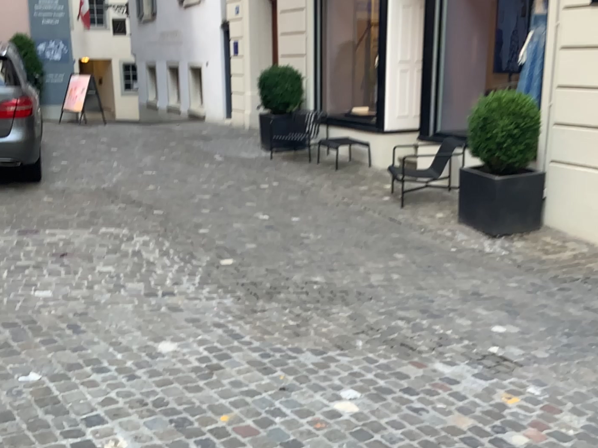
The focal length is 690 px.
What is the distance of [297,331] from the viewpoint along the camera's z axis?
406 cm

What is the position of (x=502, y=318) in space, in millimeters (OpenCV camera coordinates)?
(1406, 653, 4716)

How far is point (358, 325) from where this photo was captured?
14.0 feet

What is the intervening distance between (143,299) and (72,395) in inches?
55.4

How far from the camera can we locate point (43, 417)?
2800 mm

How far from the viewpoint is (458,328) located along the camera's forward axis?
4403 millimetres

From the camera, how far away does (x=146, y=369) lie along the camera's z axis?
11.0ft

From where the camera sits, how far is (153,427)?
2.80 m

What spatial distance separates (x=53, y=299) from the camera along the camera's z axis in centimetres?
424

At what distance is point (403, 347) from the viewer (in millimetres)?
3965

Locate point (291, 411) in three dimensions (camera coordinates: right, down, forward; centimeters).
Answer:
(-3, 83, 304)

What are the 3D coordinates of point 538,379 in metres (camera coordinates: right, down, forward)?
(1.28, 0.83, 3.66)

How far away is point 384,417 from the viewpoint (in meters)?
3.06
